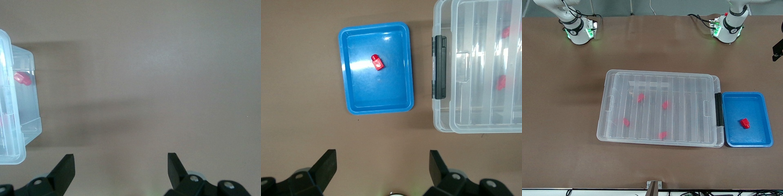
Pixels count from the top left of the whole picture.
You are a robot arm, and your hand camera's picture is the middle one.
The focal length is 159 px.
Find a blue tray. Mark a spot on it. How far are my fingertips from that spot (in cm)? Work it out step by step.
Where the fingertips would meet: pixel (382, 159), depth ≈ 16.4 cm
Blue tray: pixel (345, 81), depth ≈ 61.6 cm
Ahead = object depth - fingertip depth = 61.6 - 16.4 = 45.2 cm
Right of the fingertips ≈ -17.5 cm
Down from the fingertips ≈ -13.2 cm
Total distance = sqrt(ahead^2 + right^2 + down^2) = sqrt(45.2^2 + (-17.5)^2 + (-13.2)^2) = 50.2 cm
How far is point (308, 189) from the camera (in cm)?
8.7
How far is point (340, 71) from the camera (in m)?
0.633
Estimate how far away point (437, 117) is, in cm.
48.0
